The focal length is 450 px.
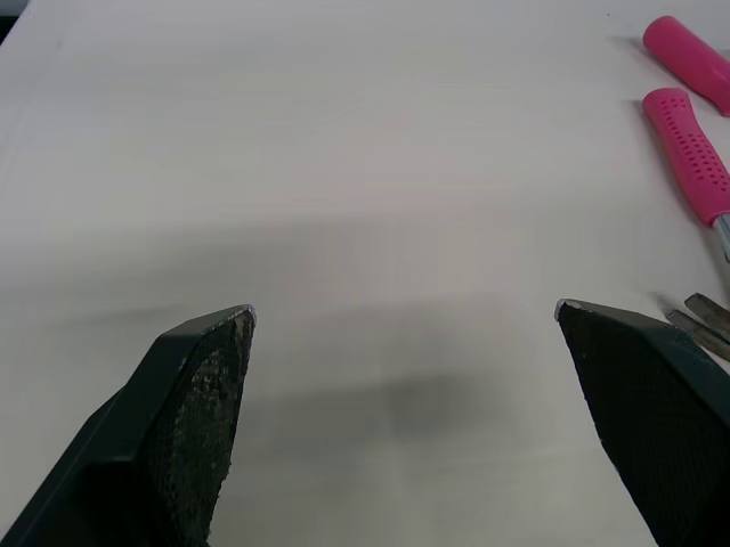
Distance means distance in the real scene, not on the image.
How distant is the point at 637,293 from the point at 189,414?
169 mm

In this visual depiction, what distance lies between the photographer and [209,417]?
2.87 inches

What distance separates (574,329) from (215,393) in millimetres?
74

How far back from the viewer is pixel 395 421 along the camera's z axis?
135mm

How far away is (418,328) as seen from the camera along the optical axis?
0.15 meters

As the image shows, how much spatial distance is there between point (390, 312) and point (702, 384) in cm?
9.9

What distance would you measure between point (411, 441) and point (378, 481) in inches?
0.61

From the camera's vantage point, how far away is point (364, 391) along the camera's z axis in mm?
137

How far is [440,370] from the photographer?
0.467ft

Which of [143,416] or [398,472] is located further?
[398,472]

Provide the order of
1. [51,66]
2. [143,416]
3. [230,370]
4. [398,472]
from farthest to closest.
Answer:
1. [51,66]
2. [398,472]
3. [230,370]
4. [143,416]

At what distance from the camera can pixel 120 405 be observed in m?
0.06

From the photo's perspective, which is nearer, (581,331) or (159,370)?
(159,370)

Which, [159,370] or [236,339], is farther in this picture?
[236,339]

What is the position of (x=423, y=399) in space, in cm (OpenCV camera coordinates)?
(1.7, 3.9, 13.9)

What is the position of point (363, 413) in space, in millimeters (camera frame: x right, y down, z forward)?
(-2, 41, 133)

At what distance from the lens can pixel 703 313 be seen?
16.8 centimetres

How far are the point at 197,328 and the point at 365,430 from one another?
0.230ft

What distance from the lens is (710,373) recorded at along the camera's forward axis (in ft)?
0.21

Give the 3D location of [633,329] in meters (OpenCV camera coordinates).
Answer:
(0.044, 0.009, 0.075)

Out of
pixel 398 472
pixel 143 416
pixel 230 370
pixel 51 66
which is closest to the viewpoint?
pixel 143 416

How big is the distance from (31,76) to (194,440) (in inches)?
9.65

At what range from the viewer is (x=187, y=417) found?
6.6cm
